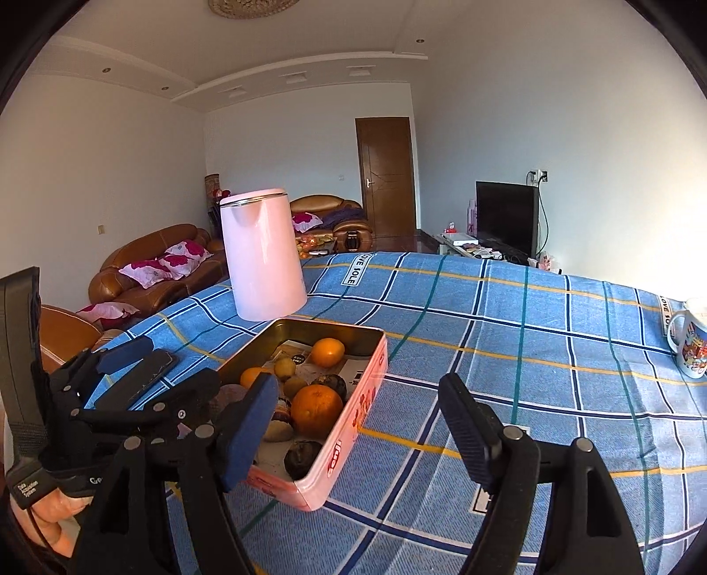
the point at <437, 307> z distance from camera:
0.41 metres.
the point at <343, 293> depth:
0.50 metres.
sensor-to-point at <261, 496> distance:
0.17 metres.
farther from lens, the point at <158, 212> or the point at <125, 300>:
The point at <158, 212>.
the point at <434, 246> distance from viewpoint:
3.51 metres.
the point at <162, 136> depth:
2.48 metres.
